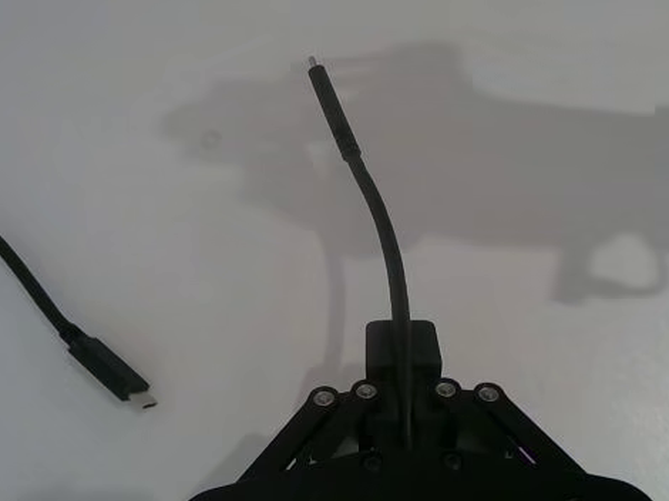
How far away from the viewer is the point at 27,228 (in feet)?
0.70

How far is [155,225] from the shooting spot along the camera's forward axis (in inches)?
8.33

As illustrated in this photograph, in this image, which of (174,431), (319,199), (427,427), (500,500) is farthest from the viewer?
(319,199)

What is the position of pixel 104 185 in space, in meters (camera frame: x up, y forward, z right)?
(0.024, 0.220, -0.087)

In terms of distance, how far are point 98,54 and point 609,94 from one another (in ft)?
0.74

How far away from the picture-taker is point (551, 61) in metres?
0.25

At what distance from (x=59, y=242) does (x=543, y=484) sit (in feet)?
0.59

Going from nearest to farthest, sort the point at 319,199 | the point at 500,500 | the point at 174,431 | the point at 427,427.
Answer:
1. the point at 500,500
2. the point at 427,427
3. the point at 174,431
4. the point at 319,199

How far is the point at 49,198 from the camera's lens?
8.58 inches

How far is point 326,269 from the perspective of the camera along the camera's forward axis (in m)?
0.20

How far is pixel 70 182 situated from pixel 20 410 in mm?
85

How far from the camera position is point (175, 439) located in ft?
0.58

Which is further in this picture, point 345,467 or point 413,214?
point 413,214

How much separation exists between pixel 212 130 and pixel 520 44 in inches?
5.75

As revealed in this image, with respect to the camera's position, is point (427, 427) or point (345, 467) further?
point (427, 427)

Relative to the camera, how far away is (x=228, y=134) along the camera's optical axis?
232 mm

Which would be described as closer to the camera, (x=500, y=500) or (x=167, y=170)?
(x=500, y=500)

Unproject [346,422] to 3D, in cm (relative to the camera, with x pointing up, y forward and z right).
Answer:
(-4.4, 14.1, 0.3)

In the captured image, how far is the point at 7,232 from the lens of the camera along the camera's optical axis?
0.696 feet

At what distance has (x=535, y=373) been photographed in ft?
0.60

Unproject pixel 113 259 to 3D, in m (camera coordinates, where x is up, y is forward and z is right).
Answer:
(-0.003, 0.205, -0.078)

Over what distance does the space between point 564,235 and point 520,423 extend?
9.8 cm

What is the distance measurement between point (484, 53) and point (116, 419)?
0.21 metres
